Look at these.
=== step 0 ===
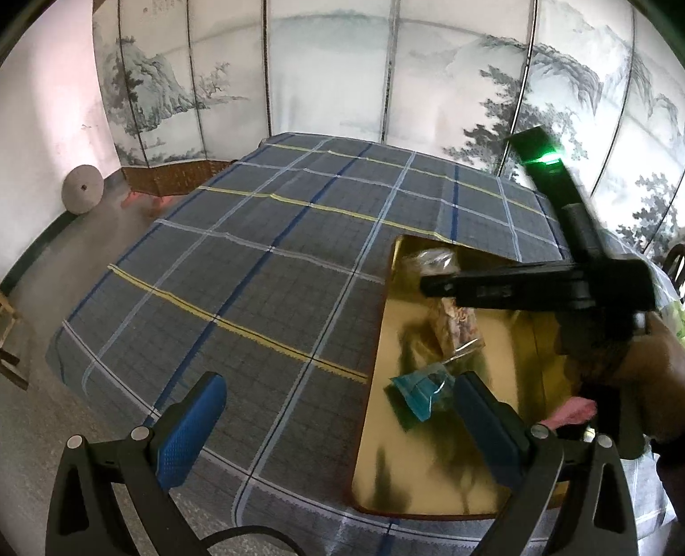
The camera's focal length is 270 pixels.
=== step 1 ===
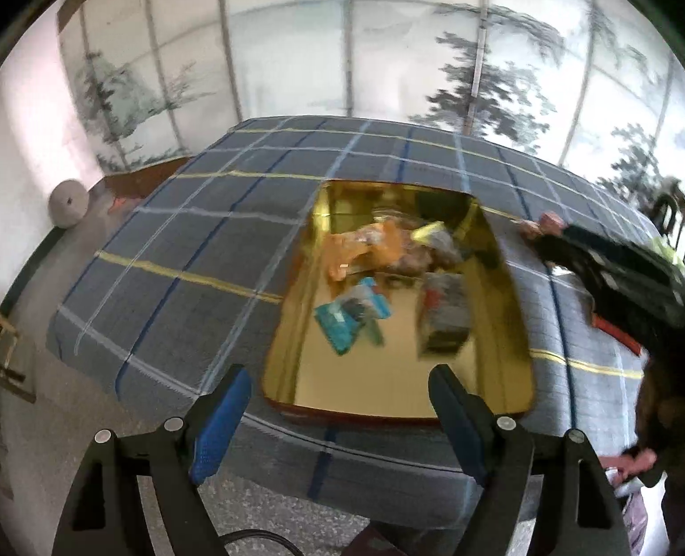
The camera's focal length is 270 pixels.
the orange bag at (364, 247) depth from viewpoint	0.236 m
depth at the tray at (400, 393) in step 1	0.185 m
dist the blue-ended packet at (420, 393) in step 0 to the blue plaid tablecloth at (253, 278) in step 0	0.200 m
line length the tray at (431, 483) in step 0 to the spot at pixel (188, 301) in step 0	0.278 m
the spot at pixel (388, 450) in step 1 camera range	0.157 m
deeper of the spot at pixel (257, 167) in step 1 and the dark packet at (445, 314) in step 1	the spot at pixel (257, 167) in step 1
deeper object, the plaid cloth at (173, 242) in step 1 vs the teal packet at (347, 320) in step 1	the plaid cloth
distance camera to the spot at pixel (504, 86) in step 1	0.704 m
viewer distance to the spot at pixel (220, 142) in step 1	0.538 m
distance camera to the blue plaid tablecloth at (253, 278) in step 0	0.280 m
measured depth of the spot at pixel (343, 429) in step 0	0.178 m
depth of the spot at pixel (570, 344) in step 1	0.198 m
